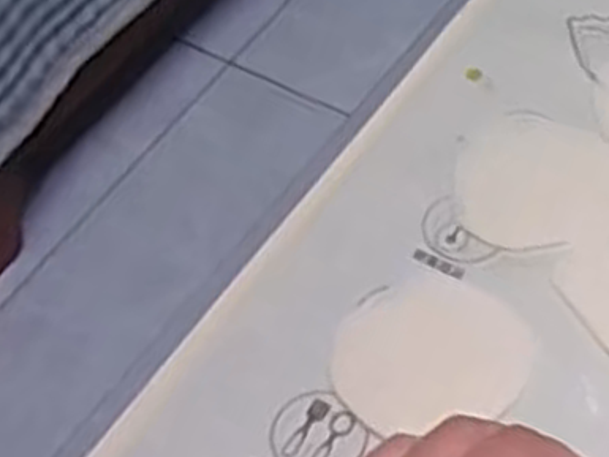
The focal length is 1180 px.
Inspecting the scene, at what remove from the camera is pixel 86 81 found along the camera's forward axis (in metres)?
1.044

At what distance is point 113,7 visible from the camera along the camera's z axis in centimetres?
102.3

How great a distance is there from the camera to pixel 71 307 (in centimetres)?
108.0

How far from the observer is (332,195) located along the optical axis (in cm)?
49.1

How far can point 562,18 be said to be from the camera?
54.1 centimetres

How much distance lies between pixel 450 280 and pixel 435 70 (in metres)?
0.112

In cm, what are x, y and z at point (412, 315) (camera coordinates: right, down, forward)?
(4.2, 3.4, 45.9)

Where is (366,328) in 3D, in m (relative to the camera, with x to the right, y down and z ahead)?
(0.024, 0.038, 0.458)

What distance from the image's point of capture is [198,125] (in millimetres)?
1197

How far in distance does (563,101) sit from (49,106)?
0.592m

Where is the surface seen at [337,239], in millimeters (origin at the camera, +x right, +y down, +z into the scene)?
(14, 4, 480)

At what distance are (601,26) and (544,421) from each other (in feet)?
0.680

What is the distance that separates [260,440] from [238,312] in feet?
0.173

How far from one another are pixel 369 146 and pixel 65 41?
546 mm

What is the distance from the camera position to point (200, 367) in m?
0.451

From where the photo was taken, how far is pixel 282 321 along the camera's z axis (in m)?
0.461

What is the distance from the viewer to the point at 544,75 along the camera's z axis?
52.1 centimetres

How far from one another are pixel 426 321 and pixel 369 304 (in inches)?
0.93
